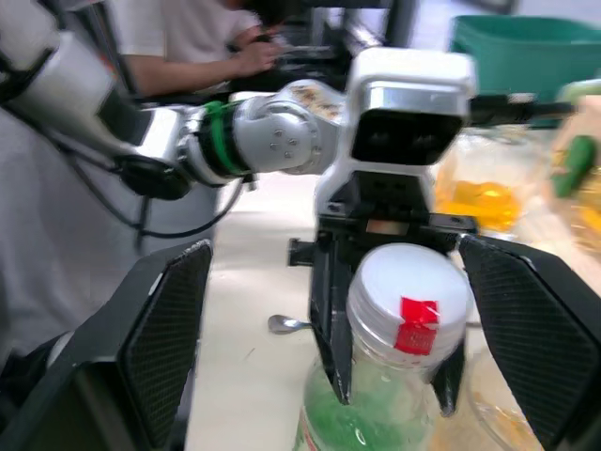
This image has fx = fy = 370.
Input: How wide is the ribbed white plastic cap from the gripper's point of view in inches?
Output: roughly 1.3 inches
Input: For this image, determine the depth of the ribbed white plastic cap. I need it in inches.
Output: roughly 3.9 inches
